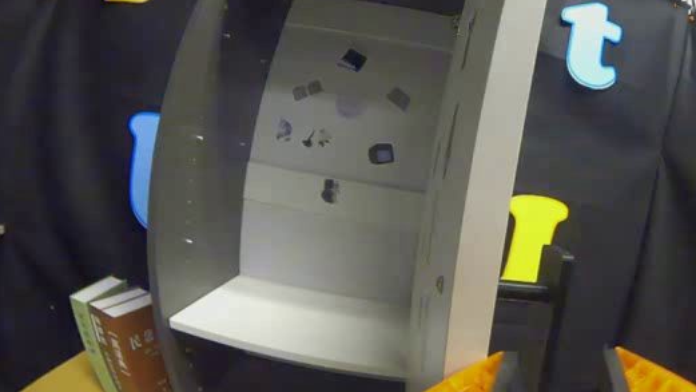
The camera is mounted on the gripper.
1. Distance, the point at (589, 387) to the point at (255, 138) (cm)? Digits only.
126.3
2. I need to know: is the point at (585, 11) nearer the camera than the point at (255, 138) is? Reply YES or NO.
NO.
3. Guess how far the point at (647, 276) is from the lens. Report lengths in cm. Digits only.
104.6
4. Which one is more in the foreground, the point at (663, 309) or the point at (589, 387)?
point at (663, 309)
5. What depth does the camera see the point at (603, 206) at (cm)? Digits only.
108.3
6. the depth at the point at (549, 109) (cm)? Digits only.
106.2
